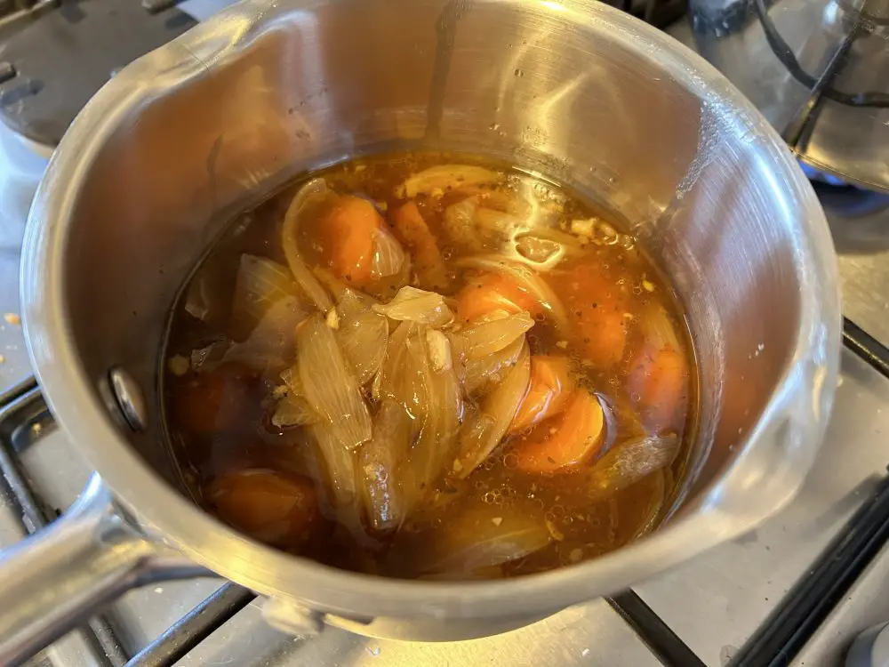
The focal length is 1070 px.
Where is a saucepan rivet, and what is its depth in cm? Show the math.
Location: (128, 397)
Opposite edges: (115, 367), (142, 429)
Span in the image = sqrt((142 - 115)^2 + (429 - 367)^2) = 68 px
Real span ≈ 1.5 cm
Distance from the camera = focal length * real span / span in the image = 1070 * 1.5 / 68 = 23.6 cm
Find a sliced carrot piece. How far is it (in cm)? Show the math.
Location: (267, 504)
Opposite edges: (207, 489), (321, 519)
Span in the image = sqrt((321 - 207)^2 + (519 - 489)^2) = 118 px
Real span ≈ 2.8 cm
Distance from the camera = focal length * real span / span in the image = 1070 * 2.8 / 118 = 25.4 cm
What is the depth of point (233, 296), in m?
0.291
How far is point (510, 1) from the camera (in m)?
0.281
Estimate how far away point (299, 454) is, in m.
0.264
